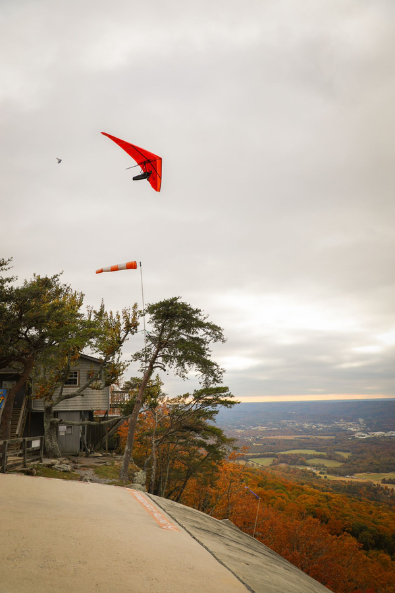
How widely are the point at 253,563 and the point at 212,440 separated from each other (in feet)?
58.3

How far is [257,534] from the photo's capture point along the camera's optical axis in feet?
111

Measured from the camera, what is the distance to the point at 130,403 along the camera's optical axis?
27.2 m

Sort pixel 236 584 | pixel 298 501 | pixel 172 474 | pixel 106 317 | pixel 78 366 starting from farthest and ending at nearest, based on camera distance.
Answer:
1. pixel 298 501
2. pixel 172 474
3. pixel 78 366
4. pixel 106 317
5. pixel 236 584

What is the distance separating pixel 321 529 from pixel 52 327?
37.0 m

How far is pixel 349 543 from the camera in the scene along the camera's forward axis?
38.6 meters

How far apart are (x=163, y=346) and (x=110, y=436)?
51.5ft

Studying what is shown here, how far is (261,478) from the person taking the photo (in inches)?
2395

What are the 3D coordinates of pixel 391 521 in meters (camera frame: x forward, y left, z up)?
(52.44, -29.38, -34.07)

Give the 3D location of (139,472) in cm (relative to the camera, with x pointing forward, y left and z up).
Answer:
(1880, 316, -957)

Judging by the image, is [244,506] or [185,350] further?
[244,506]

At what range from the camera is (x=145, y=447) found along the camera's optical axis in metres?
31.6

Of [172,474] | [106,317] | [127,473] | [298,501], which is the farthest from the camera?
[298,501]

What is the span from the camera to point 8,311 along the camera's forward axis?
1661cm

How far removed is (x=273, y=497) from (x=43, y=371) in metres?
40.6

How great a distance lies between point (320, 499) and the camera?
5266 cm

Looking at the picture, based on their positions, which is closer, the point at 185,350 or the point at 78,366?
the point at 185,350

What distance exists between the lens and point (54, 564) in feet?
15.1

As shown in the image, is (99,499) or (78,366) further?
(78,366)

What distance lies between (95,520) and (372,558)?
52694mm

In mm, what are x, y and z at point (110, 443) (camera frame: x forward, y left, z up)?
(31234, 7874, -13282)

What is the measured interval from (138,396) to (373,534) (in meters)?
47.3

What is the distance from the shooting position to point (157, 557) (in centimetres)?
568
